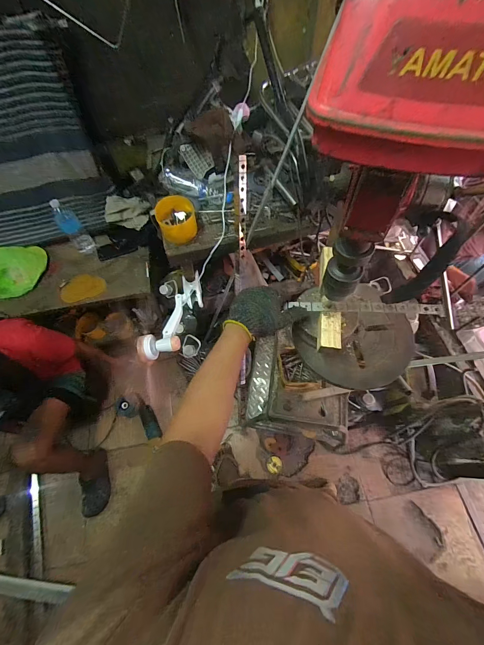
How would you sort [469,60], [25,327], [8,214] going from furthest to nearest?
1. [8,214]
2. [25,327]
3. [469,60]

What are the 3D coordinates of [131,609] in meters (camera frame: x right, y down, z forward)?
(-0.067, 0.173, 0.173)

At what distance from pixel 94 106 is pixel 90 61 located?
0.12m

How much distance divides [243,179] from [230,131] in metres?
0.18

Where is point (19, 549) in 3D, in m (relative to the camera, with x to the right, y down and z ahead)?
(-0.782, 0.797, 1.006)

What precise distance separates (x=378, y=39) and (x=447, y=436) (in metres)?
1.40

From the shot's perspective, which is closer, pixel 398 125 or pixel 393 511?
pixel 398 125

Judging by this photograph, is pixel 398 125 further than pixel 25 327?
No

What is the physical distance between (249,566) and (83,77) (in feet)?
4.41

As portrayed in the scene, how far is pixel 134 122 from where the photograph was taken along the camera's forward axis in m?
1.07

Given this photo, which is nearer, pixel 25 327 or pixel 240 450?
pixel 25 327

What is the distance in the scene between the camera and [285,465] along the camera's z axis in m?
1.26

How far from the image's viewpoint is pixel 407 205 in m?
0.33

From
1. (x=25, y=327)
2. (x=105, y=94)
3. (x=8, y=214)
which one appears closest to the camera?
(x=25, y=327)

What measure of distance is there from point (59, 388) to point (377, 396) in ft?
3.93

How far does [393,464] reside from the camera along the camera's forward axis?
1270mm

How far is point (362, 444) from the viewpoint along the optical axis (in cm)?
129.7

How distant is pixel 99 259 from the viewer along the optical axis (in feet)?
4.08

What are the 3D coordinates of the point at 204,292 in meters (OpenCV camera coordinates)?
(-0.148, -0.119, 1.120)

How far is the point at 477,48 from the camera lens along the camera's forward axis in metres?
0.16

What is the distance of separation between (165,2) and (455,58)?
107.9cm

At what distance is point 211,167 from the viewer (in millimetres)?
910

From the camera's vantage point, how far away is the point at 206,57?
0.94m
